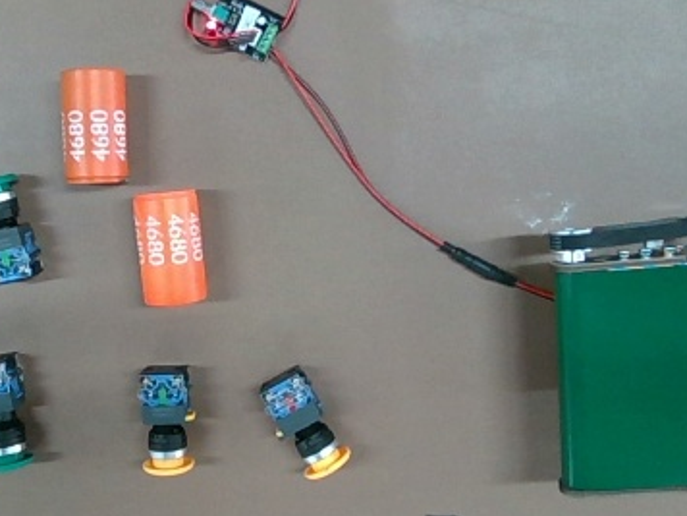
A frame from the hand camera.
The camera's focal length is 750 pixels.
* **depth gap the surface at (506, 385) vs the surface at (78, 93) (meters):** 0.086
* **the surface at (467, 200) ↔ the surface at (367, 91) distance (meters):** 0.108
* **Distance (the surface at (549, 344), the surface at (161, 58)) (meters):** 0.359
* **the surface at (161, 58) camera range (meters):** 0.539
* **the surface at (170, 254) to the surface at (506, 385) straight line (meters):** 0.271
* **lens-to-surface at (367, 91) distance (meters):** 0.550
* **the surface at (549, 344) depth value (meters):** 0.582
